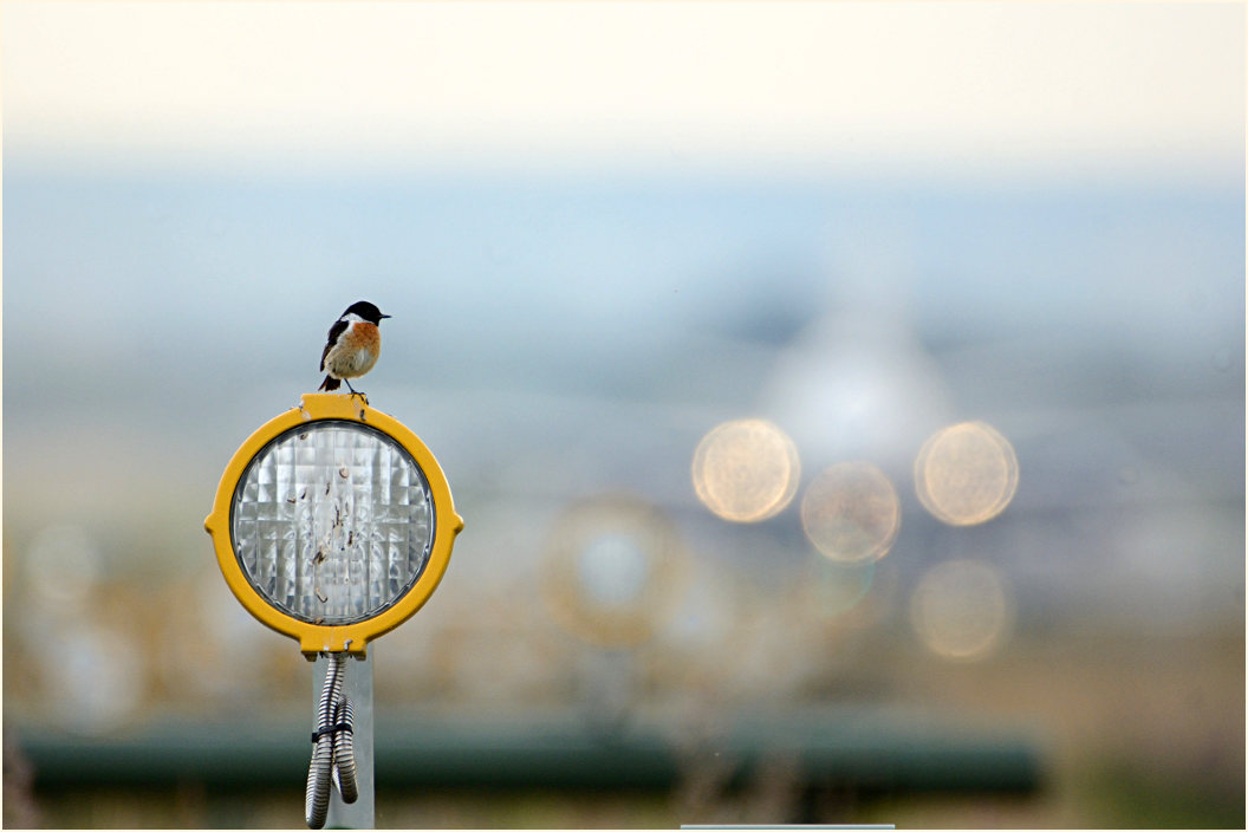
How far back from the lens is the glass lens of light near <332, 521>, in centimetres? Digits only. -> 178
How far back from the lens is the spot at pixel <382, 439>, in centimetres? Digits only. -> 177
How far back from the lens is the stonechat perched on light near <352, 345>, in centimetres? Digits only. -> 184
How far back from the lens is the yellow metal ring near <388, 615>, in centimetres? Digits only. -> 175
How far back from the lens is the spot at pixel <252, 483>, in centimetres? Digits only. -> 176
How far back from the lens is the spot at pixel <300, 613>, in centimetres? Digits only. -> 176
